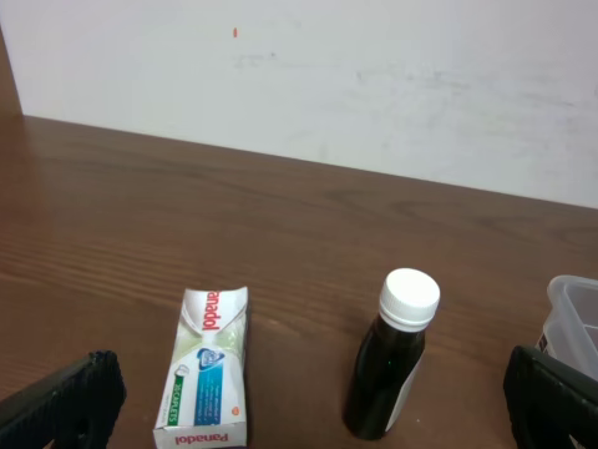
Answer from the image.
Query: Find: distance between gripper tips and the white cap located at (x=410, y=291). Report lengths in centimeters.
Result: 13.1 centimeters, roughly.
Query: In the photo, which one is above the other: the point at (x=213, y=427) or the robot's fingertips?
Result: In the photo, the robot's fingertips are above the point at (x=213, y=427).
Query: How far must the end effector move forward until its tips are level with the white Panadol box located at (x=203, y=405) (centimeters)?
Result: 9.2 centimeters more.
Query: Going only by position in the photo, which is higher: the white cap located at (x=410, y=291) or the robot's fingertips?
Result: In the photo, the white cap located at (x=410, y=291) appears higher than the robot's fingertips.
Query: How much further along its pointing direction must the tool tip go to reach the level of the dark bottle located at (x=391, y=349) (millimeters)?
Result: About 98 millimeters along the axis.
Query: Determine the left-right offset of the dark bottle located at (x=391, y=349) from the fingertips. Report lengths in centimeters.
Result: My estimate is 4.8 centimeters to the right.
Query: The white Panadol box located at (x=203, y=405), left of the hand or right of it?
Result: My answer: left.
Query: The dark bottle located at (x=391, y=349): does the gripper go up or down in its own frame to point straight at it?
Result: For pointing at the dark bottle located at (x=391, y=349), the required vertical shift in the gripper's frame is down.
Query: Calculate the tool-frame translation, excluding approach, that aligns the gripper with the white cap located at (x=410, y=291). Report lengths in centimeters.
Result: In the gripper's own frame, pointing the fingers straight at the white cap located at (x=410, y=291) calls for a shift of 5.6 centimeters to the right and 5.3 centimeters down.
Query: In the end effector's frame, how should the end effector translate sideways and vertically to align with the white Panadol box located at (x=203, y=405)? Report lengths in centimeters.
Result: The gripper should go 5.8 centimeters to the left and 12.3 centimeters down.
